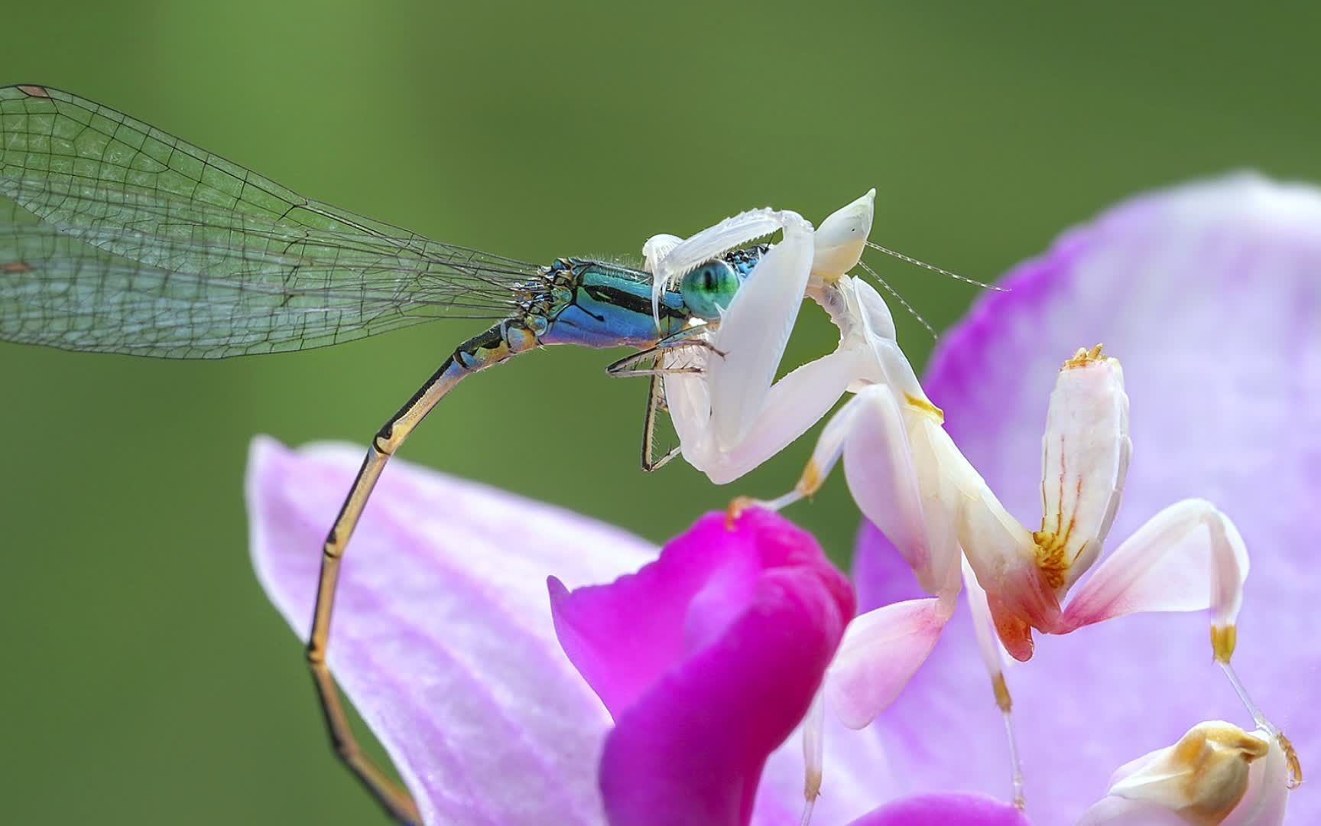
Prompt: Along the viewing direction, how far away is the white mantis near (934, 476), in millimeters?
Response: 70 millimeters

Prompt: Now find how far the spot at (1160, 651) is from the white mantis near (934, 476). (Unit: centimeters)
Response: 1.2 centimeters

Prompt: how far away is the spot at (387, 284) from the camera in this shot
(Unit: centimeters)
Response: 8.8 centimeters

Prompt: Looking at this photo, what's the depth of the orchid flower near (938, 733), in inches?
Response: 3.0 inches

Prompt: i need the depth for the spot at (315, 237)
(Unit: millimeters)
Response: 88 millimeters

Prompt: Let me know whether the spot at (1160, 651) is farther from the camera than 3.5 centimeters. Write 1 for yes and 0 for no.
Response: 1

